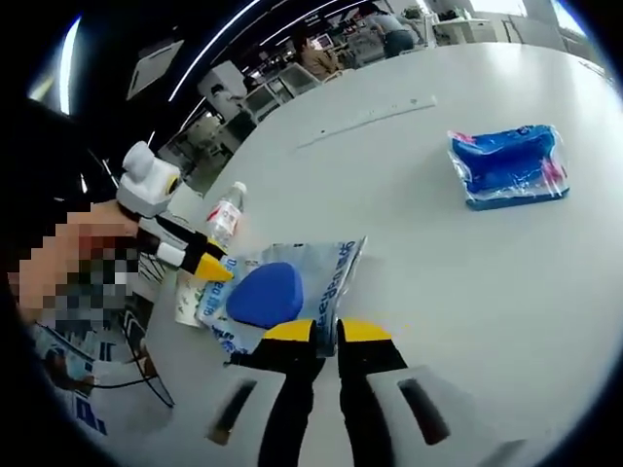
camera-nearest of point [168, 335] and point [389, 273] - point [389, 273]
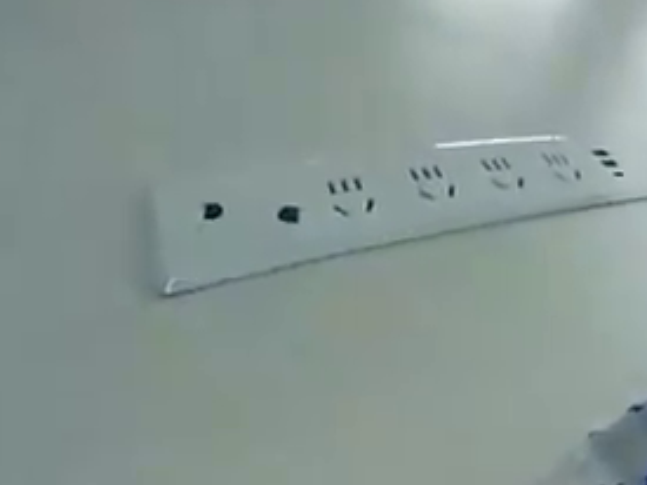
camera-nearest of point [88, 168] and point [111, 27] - point [88, 168]
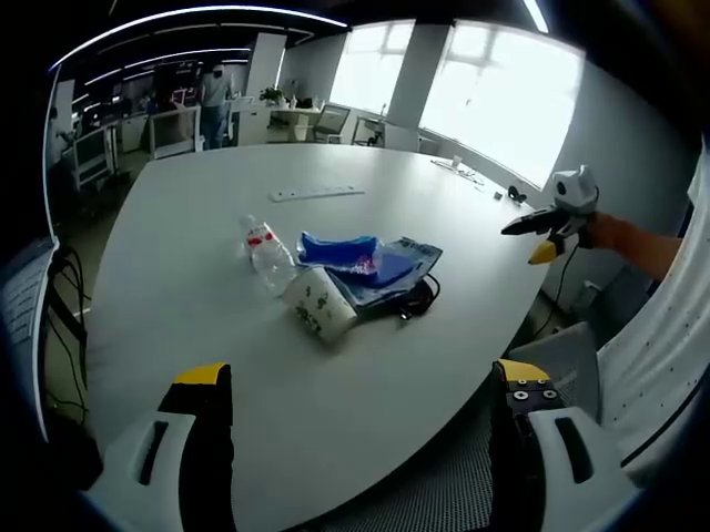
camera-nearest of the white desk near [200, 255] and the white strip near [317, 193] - the white desk
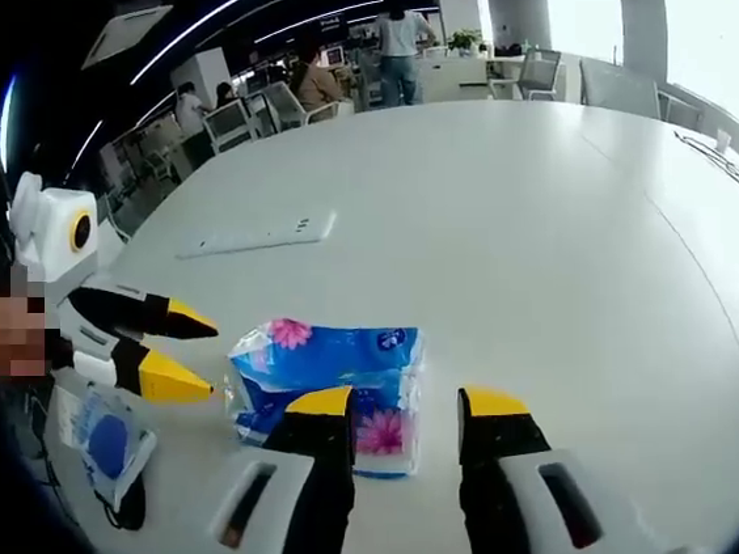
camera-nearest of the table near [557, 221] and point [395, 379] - point [395, 379]
